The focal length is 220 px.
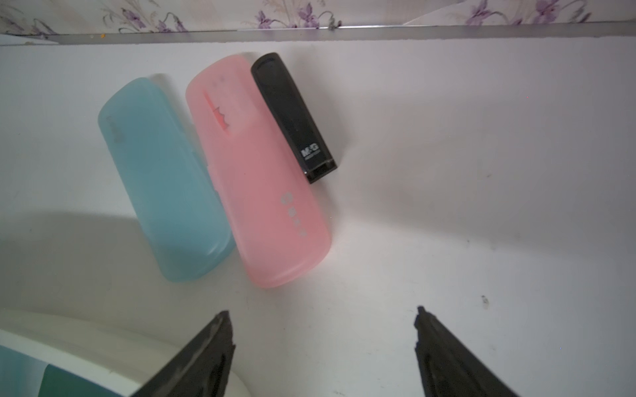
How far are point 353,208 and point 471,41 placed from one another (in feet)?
0.604

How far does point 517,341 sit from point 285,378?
0.170m

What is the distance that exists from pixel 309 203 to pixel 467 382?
0.455 ft

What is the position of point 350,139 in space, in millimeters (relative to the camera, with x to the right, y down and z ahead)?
(30, -50, 206)

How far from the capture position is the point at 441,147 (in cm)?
19.0

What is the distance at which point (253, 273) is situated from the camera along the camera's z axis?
0.182 metres

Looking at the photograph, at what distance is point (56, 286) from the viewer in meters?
0.229

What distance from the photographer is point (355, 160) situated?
0.656ft

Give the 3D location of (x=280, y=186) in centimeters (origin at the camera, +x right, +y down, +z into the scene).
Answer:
(-3.2, -0.9, 19.2)

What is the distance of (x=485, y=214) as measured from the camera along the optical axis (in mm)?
173

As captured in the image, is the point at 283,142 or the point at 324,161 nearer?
the point at 324,161

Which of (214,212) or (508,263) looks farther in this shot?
(214,212)

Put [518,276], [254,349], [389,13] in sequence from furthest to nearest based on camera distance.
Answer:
[389,13], [254,349], [518,276]

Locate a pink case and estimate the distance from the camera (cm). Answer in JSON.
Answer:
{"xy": [257, 172], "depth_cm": 19.8}

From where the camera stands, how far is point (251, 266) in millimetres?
183

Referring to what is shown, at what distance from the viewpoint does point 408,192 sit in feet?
0.611

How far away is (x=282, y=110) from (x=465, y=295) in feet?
0.634

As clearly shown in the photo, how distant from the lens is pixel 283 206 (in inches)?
7.41
